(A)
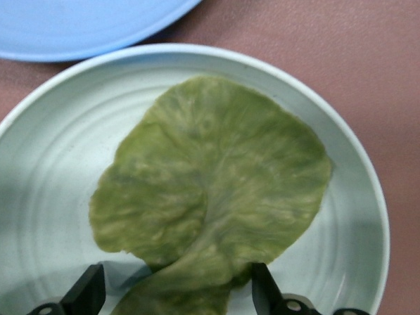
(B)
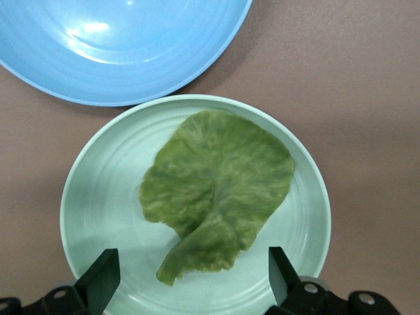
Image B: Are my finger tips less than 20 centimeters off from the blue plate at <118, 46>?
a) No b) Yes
b) Yes
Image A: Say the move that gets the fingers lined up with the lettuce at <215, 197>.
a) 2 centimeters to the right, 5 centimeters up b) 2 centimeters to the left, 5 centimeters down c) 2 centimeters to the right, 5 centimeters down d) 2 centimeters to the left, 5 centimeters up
a) 2 centimeters to the right, 5 centimeters up
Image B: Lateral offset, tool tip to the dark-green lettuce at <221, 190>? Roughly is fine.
2 centimeters to the right.
